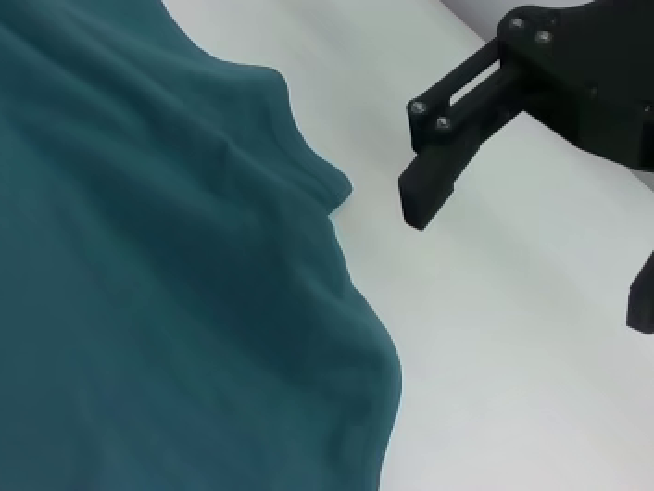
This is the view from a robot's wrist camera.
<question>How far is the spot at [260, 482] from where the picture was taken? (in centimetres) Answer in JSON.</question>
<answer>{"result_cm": 36.1}</answer>
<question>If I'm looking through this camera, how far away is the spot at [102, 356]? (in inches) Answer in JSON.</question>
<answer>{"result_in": 13.9}</answer>
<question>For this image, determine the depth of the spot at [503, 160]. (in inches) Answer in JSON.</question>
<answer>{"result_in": 26.0}</answer>
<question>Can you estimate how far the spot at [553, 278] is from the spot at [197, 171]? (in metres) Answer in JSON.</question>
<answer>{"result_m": 0.241}</answer>
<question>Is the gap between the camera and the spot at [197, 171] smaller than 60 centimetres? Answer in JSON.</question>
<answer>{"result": true}</answer>
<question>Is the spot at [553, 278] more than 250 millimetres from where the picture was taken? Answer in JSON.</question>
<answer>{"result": true}</answer>
